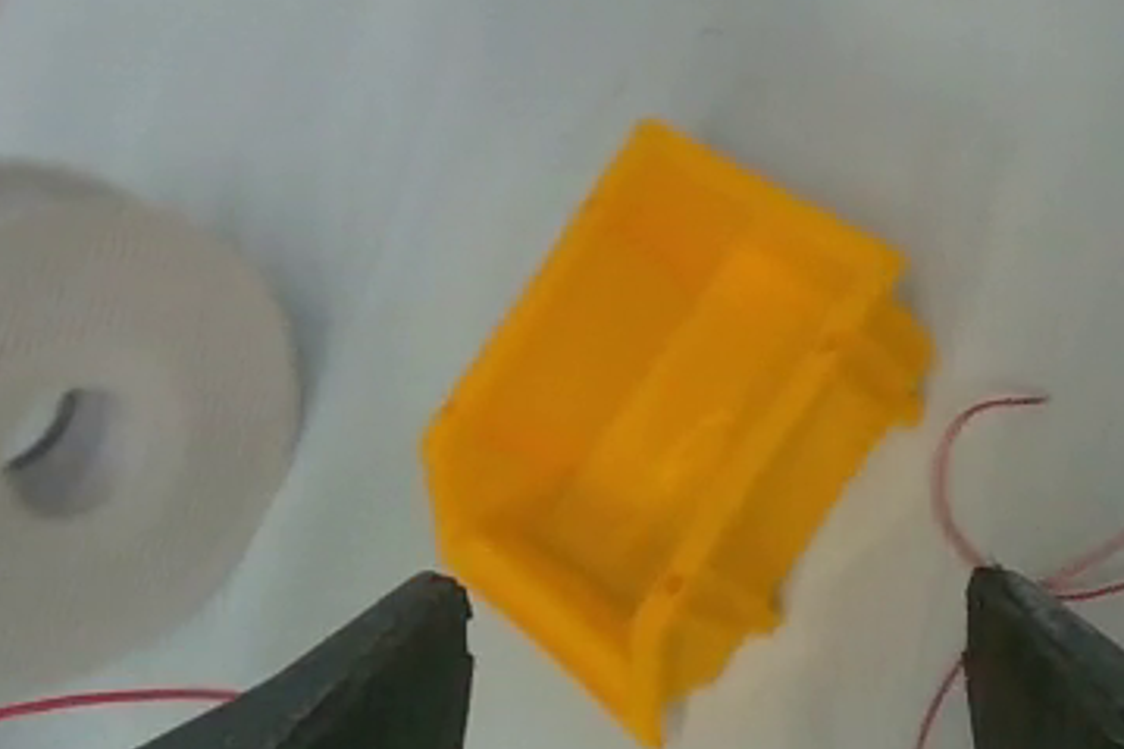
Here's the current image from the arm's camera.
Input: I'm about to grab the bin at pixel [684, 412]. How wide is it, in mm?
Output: 129 millimeters
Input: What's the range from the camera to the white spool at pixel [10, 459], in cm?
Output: 51.2 centimeters
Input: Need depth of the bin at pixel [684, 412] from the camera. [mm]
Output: 519 millimeters
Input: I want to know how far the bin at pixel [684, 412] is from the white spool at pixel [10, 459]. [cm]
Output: 25.8 centimeters
